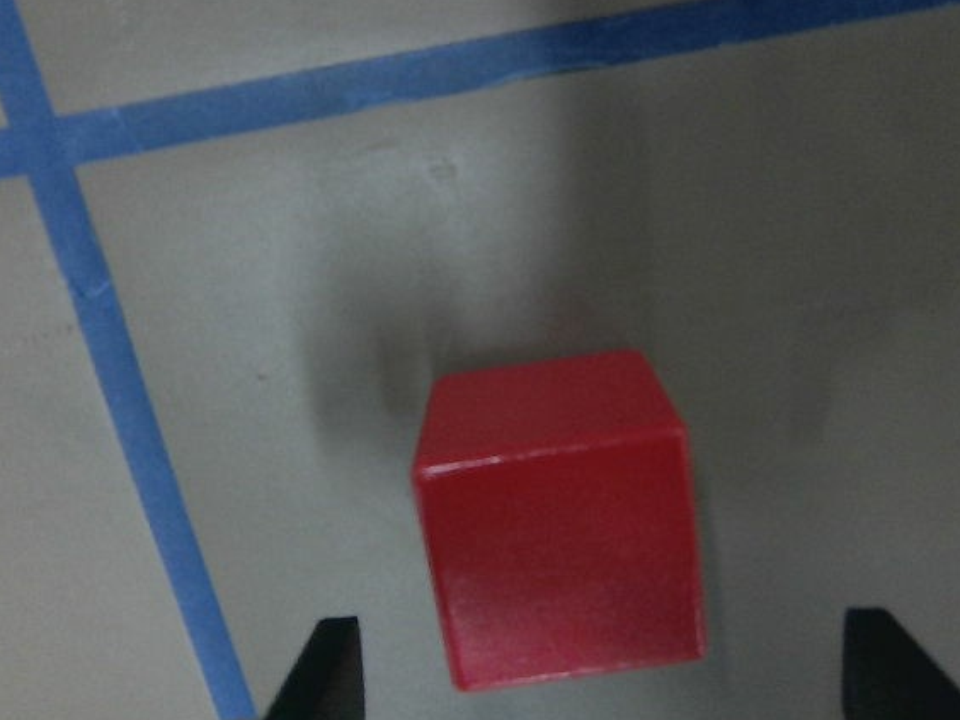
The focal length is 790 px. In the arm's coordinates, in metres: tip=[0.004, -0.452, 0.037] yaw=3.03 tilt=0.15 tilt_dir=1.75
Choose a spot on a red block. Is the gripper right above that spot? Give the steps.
Red block: at (555, 487)
Where the gripper would land: (596, 630)
Error right in the picture ≈ -0.008 m
Error up in the picture ≈ 0.036 m
Picture right, in the arm's axes = (cos(yaw), sin(yaw)) = (cos(3.03), sin(3.03)) = (-0.994, 0.111)
Picture up, in the arm's axes = (-sin(yaw), cos(yaw)) = (-0.111, -0.994)
Move = error right × picture right + error up × picture up = -0.008 × (-0.994, 0.111) + 0.036 × (-0.111, -0.994) = (0.004, -0.037) m
Goal = tip + move = (0.004, -0.452) + (0.004, -0.037) = (0.008, -0.489) m
Distance to move = √(0.004² + (-0.037)²) = 0.037 m
Lined up (within 0.02 m)? 0.037 ≥ 0.02, so no
